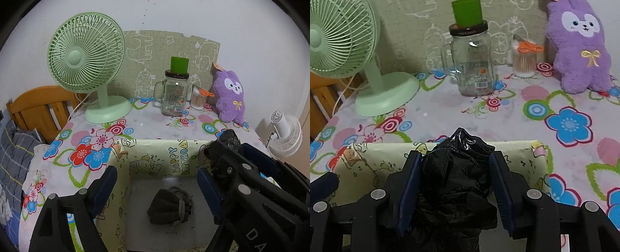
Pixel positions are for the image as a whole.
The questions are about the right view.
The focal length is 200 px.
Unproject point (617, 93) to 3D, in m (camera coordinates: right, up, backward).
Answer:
(0.322, 0.057, -0.323)

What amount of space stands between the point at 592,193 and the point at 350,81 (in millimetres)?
623

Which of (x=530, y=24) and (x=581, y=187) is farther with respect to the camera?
(x=530, y=24)

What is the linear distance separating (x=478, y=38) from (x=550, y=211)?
308mm

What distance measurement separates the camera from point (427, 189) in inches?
4.03

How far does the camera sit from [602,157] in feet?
0.764

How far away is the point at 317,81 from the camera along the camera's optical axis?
539mm

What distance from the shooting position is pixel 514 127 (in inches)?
12.34

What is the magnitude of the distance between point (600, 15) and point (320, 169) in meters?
0.716

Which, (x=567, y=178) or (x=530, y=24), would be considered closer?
(x=567, y=178)

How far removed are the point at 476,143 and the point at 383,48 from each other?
1.588 feet

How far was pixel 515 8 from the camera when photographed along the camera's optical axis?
0.387 meters

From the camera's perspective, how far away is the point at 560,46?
1.116 ft

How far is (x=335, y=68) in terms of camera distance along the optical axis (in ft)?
0.960

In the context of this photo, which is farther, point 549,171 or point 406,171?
point 549,171

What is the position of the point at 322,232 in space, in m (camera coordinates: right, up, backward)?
(-0.049, -0.039, -0.049)

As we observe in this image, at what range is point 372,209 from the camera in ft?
0.214
